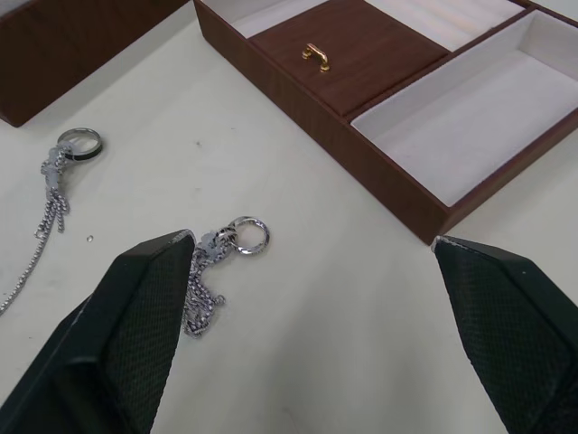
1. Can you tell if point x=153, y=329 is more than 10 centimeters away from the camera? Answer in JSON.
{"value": false}
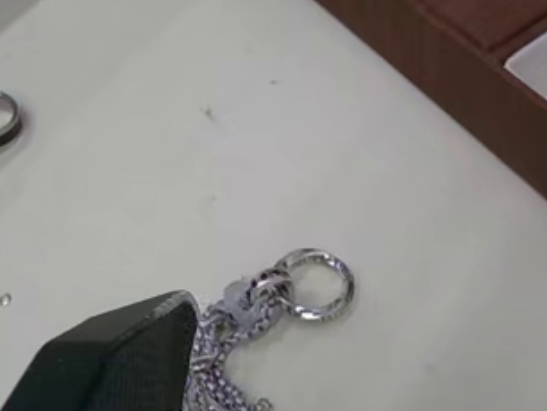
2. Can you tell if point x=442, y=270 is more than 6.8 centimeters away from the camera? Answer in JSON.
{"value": true}
